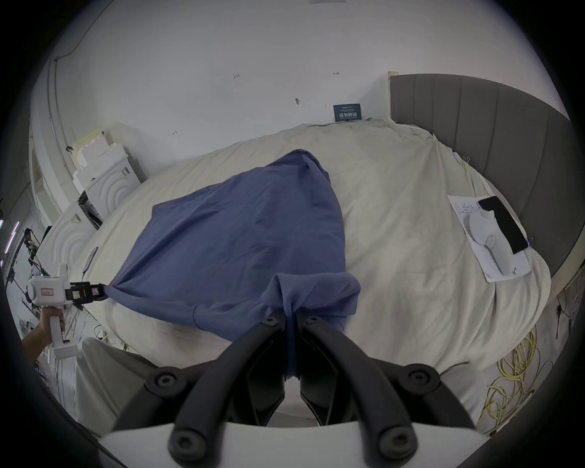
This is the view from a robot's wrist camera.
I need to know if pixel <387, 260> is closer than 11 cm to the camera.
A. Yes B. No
B. No

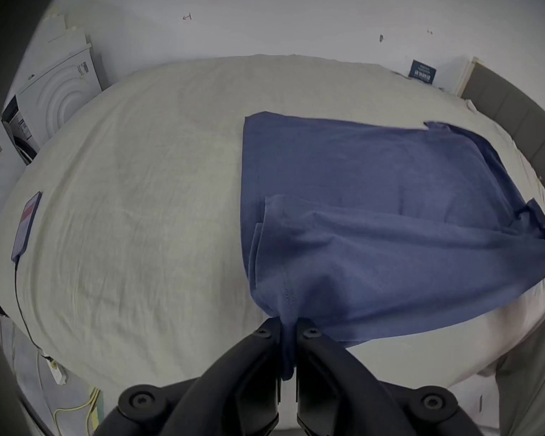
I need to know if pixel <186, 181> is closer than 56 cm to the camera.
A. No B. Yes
B. Yes

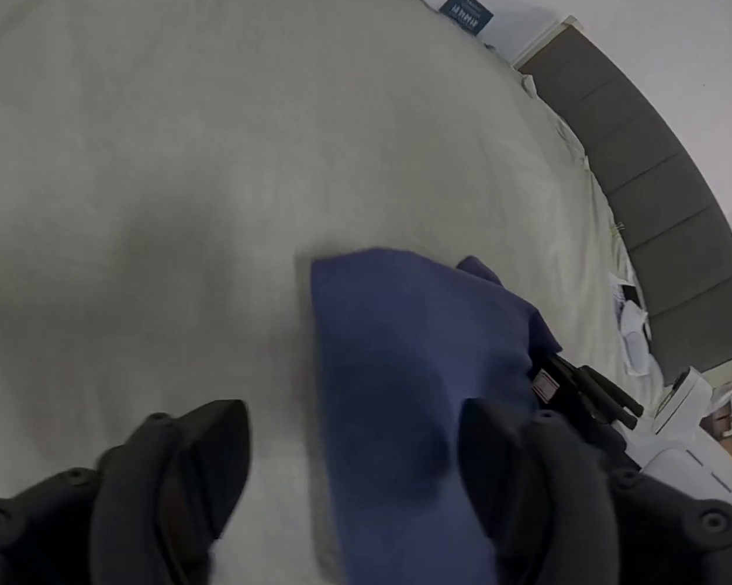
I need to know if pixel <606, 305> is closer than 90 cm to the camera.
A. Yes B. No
A. Yes

